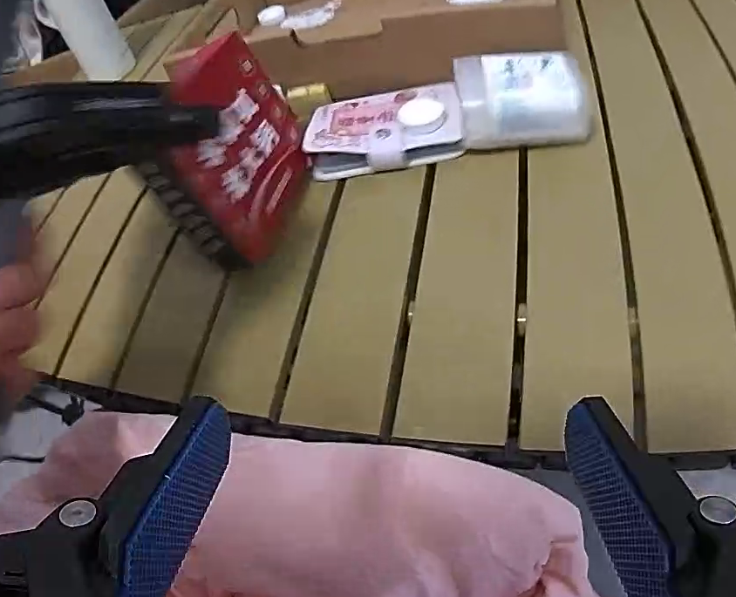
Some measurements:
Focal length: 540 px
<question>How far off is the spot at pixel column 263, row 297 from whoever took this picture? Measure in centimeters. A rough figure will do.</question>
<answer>The camera is 31cm from the spot at pixel column 263, row 297.</answer>
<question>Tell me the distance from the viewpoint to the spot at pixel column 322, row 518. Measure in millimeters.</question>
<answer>Looks like 188mm.</answer>
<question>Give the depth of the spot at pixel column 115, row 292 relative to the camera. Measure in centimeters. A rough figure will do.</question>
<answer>Around 35cm.</answer>
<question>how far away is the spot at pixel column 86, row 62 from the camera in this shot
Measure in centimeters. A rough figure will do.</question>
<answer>52cm.</answer>
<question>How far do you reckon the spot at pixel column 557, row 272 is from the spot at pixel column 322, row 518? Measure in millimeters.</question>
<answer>approx 174mm</answer>
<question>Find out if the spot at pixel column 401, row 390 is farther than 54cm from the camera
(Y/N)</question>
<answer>N</answer>
